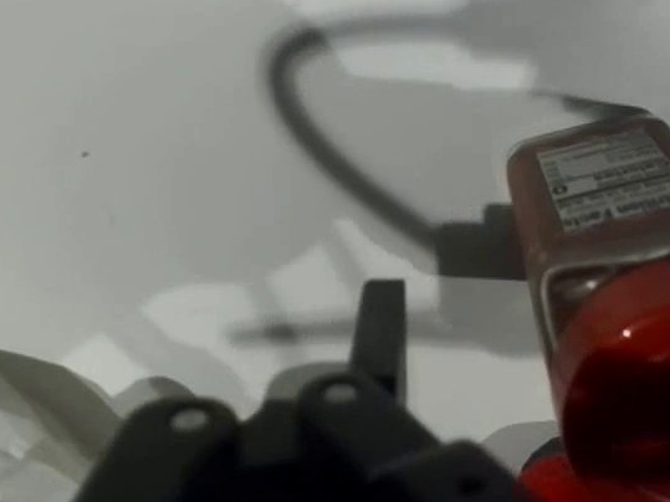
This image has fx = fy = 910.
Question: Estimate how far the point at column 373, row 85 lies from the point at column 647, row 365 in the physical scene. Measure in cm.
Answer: Roughly 11.6 cm in a straight line.

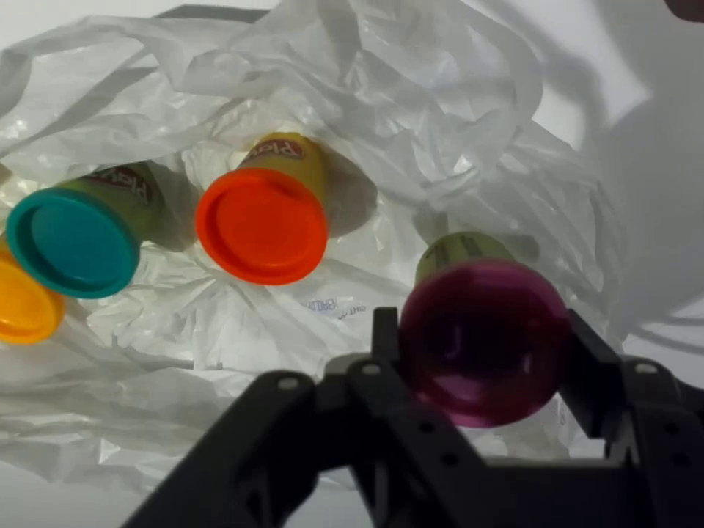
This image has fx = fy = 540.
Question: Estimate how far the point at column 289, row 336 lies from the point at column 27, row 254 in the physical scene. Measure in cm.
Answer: Roughly 13.2 cm in a straight line.

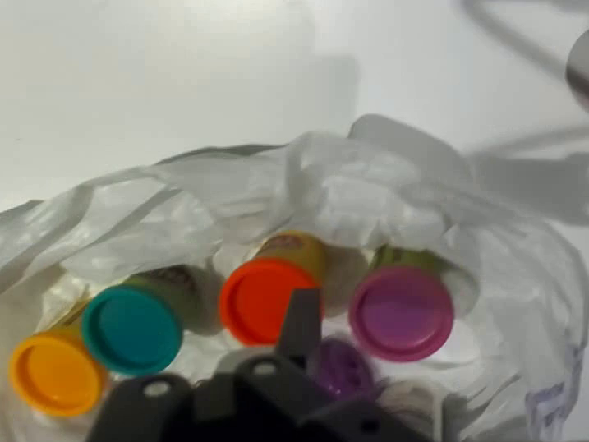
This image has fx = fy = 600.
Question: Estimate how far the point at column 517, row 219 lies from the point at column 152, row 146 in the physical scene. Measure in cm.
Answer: Roughly 19.8 cm in a straight line.

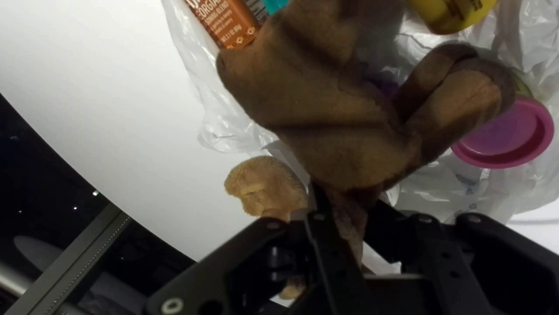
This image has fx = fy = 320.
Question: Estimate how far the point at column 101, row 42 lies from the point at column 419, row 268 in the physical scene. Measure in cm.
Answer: Roughly 37.2 cm in a straight line.

